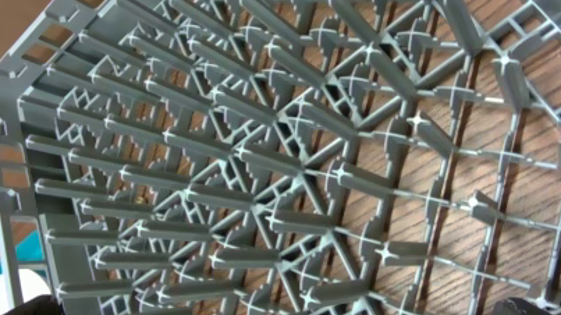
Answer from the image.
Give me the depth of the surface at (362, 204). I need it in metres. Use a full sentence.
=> The surface at (362, 204) is at a depth of 0.338 m.
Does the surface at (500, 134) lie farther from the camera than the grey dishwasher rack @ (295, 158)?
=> No.
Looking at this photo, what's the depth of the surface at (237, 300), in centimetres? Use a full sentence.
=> The distance from the camera to the surface at (237, 300) is 37.9 cm.
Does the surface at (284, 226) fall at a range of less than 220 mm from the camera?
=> No.
